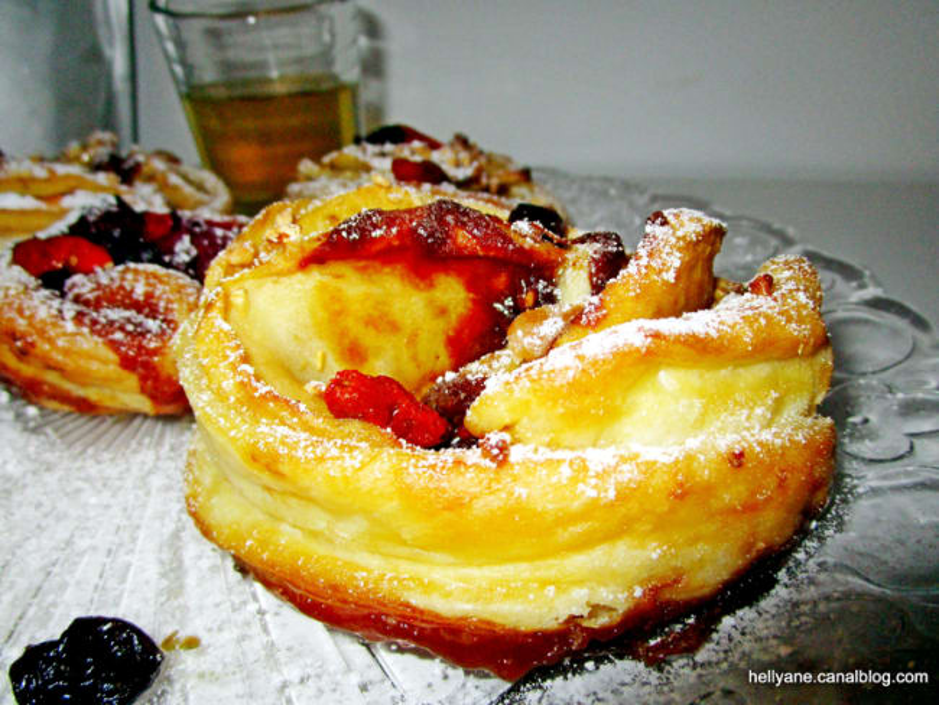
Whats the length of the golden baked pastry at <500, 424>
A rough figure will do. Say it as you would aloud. Nine centimetres
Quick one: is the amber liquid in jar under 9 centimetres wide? Yes
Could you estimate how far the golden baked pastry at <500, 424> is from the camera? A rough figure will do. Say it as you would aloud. Sixteen centimetres
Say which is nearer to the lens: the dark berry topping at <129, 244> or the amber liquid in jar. The dark berry topping
